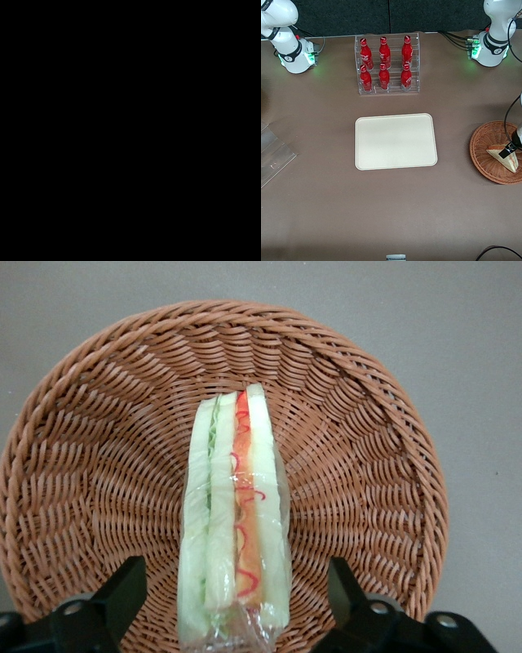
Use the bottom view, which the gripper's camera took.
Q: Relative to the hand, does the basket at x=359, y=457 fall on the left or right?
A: Right.
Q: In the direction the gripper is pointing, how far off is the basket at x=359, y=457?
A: 8.1 centimetres.
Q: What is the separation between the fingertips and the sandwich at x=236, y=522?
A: 3.0 centimetres.
